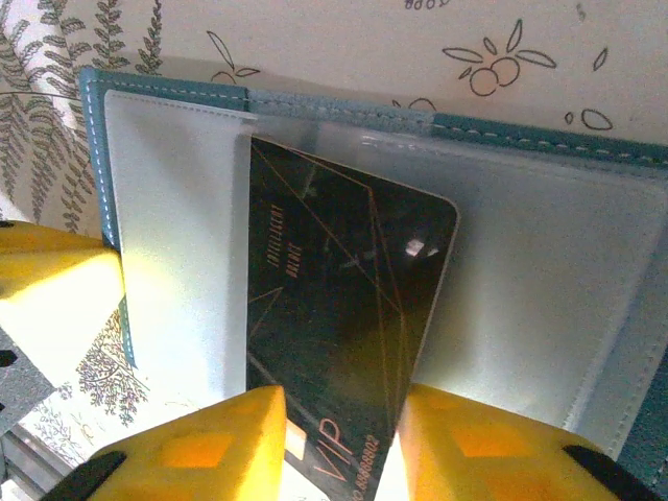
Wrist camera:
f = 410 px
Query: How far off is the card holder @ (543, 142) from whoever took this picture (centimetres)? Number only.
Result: 7
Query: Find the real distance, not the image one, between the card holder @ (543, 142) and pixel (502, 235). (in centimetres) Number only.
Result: 2
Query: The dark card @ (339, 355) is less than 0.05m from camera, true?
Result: No.
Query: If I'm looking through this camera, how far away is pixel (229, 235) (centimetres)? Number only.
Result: 11
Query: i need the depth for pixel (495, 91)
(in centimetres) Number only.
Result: 8
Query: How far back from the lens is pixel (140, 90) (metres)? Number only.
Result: 0.11
